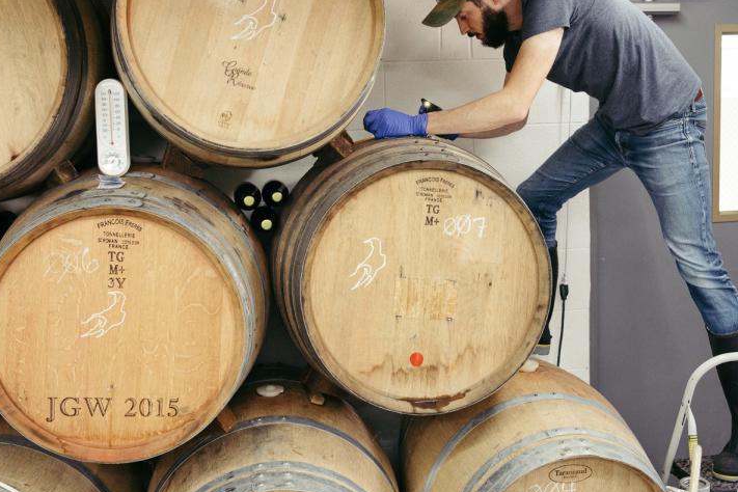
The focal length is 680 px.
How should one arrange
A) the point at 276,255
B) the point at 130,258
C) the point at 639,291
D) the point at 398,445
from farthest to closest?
the point at 639,291 > the point at 398,445 > the point at 276,255 > the point at 130,258

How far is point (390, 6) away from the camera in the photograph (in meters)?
2.56

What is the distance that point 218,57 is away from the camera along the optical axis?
1.68 m

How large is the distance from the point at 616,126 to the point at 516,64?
46 cm

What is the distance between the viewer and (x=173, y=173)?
6.26ft

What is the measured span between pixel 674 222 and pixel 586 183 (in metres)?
0.36

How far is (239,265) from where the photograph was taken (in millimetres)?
1676

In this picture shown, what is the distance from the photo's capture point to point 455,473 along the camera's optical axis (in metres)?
1.86

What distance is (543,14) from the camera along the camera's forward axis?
213 cm

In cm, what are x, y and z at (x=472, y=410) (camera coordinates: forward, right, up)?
(195, 30, -47)

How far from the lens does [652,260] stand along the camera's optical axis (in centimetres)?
302

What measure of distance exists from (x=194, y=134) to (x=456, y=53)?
1.32 m

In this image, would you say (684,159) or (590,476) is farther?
(684,159)

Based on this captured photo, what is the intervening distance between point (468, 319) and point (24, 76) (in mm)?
1279

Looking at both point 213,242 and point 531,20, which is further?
point 531,20

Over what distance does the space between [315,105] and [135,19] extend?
0.47m

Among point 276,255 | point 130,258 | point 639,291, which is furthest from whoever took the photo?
point 639,291

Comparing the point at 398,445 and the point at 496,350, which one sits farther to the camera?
the point at 398,445

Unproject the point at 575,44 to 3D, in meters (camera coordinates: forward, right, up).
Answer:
(2.23, 0.68, 0.66)

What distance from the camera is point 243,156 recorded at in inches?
67.1

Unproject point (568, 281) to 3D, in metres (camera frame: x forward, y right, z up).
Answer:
(2.86, 0.84, -0.15)

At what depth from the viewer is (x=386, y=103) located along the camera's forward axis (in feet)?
8.54

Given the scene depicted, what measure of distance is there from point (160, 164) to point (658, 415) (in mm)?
2438
